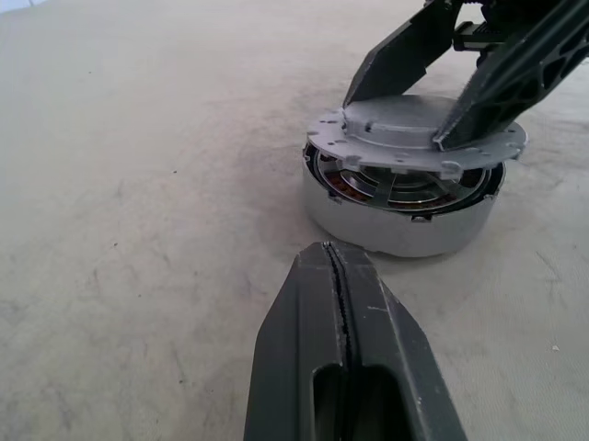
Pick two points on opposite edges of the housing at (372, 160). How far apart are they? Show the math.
True span ≈ 7.7 cm
Edges: (307, 135), (493, 206)
Apparent span = √((493 − 307)² + (206 − 135)²) = 199 px
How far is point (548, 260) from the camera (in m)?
0.14
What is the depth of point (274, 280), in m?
0.14
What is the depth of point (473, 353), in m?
0.11
